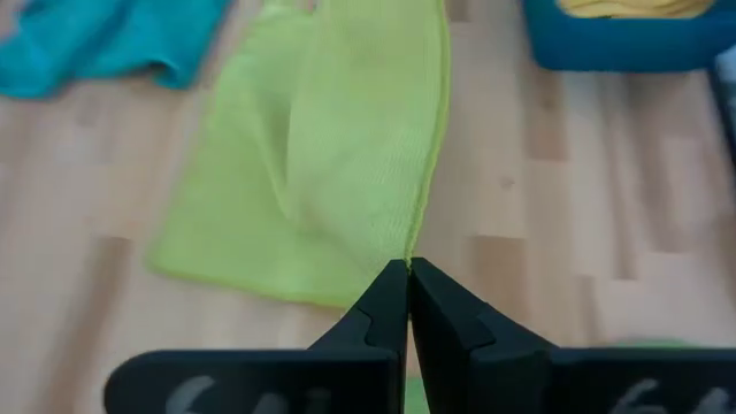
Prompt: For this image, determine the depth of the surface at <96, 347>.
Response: It's 26.7 cm away.

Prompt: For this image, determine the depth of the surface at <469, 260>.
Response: It's 29.7 cm away.

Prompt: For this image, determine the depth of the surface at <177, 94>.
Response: It's 34.5 cm away.

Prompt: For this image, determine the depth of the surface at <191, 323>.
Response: It's 27.5 cm away.

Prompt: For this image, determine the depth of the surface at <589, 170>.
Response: It's 32.7 cm away.

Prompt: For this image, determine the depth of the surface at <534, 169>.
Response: It's 32.6 cm away.

